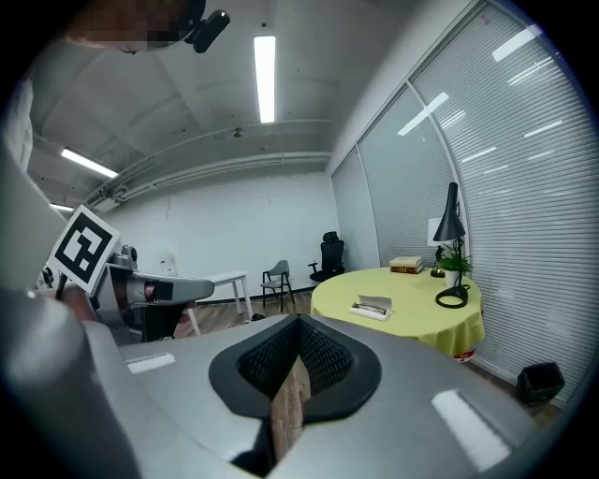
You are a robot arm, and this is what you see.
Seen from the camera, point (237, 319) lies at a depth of 6.5ft.
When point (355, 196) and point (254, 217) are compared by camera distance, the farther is point (254, 217).
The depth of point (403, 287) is 2.2ft.
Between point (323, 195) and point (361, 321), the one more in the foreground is point (361, 321).
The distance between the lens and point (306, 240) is 9.5ft.
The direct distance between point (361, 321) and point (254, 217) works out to 9.0ft.
